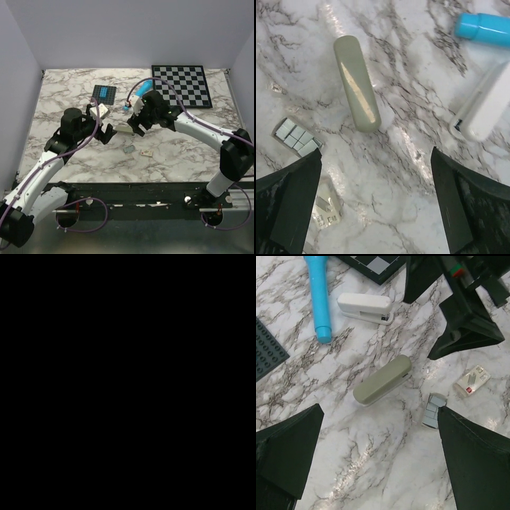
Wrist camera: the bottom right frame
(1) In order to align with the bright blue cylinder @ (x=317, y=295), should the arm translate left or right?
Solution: left
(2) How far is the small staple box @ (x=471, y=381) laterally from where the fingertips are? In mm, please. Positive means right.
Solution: +146
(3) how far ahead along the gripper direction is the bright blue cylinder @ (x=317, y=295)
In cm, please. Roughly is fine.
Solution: 30
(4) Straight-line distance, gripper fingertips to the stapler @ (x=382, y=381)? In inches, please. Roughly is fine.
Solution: 7
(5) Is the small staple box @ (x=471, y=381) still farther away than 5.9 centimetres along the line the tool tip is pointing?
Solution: yes
